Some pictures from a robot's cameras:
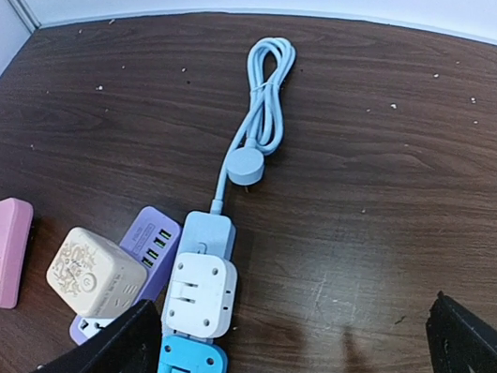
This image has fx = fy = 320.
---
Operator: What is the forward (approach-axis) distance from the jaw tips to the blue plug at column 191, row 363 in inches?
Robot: 2.1 inches.
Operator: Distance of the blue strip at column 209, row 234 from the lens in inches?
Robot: 10.6 inches.
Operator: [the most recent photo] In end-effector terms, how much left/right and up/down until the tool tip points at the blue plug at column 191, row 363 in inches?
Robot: Left 3.0 inches, down 5.5 inches.
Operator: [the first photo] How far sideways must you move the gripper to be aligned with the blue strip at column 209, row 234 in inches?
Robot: Left 2.9 inches.
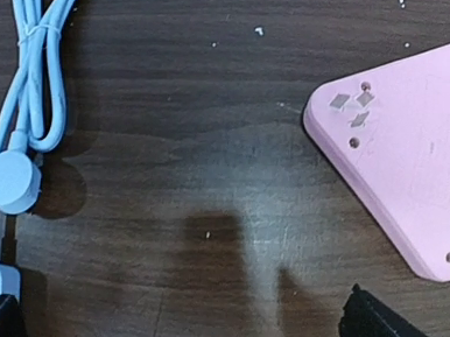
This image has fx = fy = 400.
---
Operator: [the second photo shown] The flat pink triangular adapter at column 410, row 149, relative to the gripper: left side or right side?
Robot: Right.
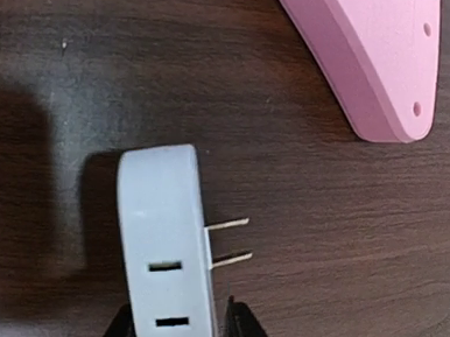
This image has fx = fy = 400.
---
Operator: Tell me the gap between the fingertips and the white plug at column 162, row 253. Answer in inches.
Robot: 1.2 inches.
